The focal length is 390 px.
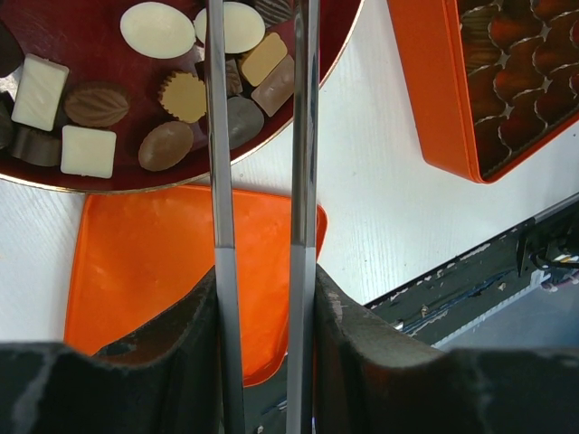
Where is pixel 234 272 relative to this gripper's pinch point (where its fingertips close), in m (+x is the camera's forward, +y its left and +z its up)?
(-0.040, 0.007, 0.004)

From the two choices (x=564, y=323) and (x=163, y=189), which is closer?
(x=163, y=189)

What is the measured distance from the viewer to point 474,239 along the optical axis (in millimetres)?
455

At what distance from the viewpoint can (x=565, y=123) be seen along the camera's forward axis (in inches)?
13.99

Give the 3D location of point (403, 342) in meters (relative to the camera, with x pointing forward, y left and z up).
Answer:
(0.077, -0.022, -0.024)

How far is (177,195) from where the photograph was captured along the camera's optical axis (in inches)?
10.36

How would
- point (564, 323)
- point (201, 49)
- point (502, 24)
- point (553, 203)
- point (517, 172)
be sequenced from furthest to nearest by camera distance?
point (564, 323) > point (553, 203) > point (517, 172) > point (502, 24) > point (201, 49)

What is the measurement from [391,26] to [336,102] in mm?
68

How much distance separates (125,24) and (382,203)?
254 millimetres

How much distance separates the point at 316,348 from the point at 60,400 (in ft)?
0.22

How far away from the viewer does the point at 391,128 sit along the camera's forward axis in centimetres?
33.5

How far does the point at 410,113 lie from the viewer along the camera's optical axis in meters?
0.34

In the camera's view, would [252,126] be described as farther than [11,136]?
Yes

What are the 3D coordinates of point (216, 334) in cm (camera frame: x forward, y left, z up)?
(8.5, 1.6, -2.6)

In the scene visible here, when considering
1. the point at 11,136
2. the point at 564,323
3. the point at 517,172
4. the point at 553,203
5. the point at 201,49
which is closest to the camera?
the point at 11,136

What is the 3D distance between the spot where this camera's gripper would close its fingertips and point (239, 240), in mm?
157

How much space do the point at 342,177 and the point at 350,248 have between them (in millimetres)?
74

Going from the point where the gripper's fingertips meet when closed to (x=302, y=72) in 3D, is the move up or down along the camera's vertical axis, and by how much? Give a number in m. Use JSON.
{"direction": "up", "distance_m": 0.058}

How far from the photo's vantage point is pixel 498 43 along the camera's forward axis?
1.036 ft

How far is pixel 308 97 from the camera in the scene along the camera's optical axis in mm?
105

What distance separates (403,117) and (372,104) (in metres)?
0.04

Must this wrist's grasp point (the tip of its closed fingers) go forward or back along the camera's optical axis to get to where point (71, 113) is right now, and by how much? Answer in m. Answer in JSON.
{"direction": "forward", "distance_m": 0.055}

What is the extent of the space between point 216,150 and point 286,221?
215 millimetres

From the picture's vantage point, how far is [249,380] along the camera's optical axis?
36.7 cm

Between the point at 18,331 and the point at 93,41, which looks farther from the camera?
the point at 18,331

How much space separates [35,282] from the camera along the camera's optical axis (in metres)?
0.25

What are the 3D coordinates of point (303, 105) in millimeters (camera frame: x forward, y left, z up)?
(106, -4, 30)
